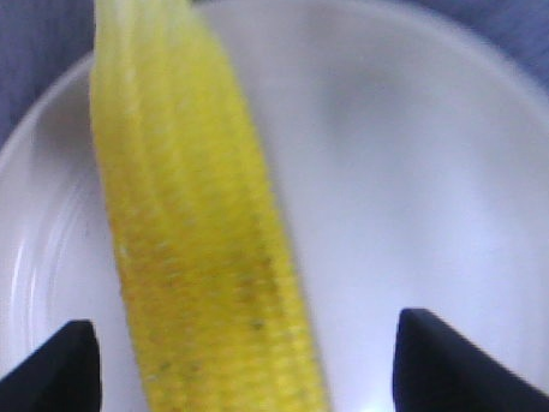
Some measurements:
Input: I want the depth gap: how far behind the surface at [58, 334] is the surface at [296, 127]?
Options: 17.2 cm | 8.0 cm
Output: 8.0 cm
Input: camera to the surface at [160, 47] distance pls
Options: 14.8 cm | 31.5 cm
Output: 14.8 cm
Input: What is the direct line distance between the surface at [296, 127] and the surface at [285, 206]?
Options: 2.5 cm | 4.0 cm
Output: 2.5 cm
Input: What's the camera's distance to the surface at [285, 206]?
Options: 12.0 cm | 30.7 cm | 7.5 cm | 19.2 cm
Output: 19.2 cm
